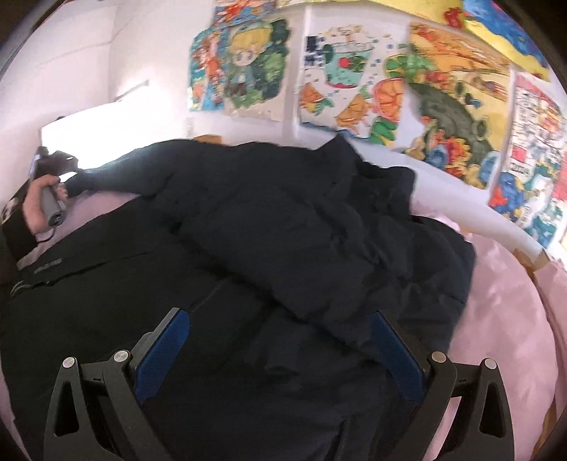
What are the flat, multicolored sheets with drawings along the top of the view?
Posters or artwork on the wall
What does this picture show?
A black jacket is spread out on a pink-covered bed, with colorful pictures on the white wall behind it and a hand holding a gripper at the left.
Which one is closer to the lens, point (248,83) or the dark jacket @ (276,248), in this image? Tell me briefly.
The dark jacket @ (276,248), by the look of it.
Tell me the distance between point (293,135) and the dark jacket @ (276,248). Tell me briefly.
Just about 474 millimeters.
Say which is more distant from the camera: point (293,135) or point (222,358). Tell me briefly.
It's point (293,135).
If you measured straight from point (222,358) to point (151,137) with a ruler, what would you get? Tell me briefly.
1411 millimeters
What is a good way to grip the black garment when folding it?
Pinch the fabric gently by an edge
